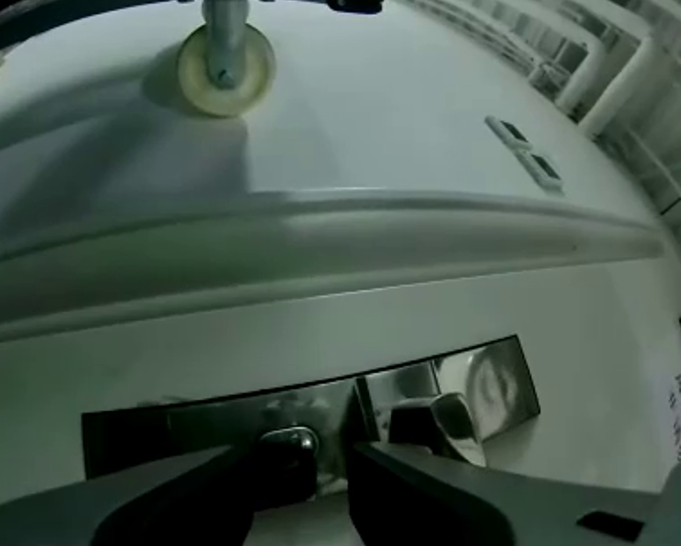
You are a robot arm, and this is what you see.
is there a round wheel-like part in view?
Yes, near the top.
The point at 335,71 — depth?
about 49.7 cm
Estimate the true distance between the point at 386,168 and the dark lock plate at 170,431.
about 35.2 cm
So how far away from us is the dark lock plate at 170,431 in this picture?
about 11.4 cm
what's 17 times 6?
17 times 6 is 102.
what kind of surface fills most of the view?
It's mostly smooth, pale white surfaces with a greenish tint.
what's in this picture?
A wide-angle wrist view of dark gripper fingers in front of a shiny metal plate with a latch-like fitting set in a pale panel, with a wheel on a metal post near the top.
